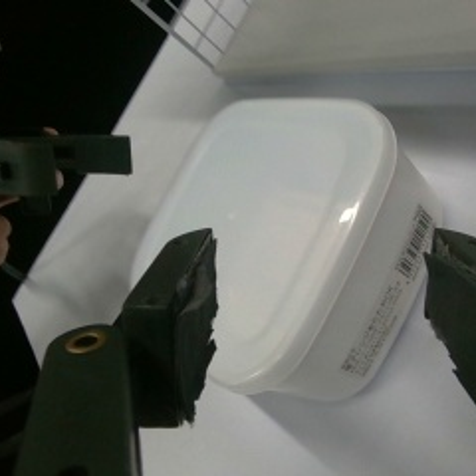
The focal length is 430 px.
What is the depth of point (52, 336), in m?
0.401
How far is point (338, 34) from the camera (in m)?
0.267
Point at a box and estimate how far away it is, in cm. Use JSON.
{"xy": [292, 217], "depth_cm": 15.7}
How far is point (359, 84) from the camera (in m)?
0.262
